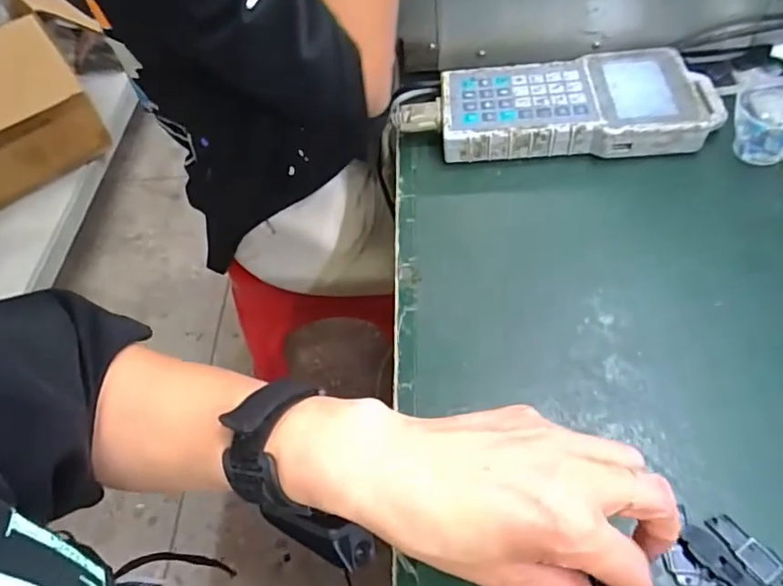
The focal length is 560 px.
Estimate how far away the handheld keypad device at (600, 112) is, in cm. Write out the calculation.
Opposite edges: (442, 121), (721, 99)
Actual span ~ 24.2 cm
Span in pixels = sqrt((721 - 442)**2 + (121 - 99)**2) = 280 px
Distance from the camera = focal length * actual span / span in pixels = 560 * 24.2 / 280 = 48.4 cm
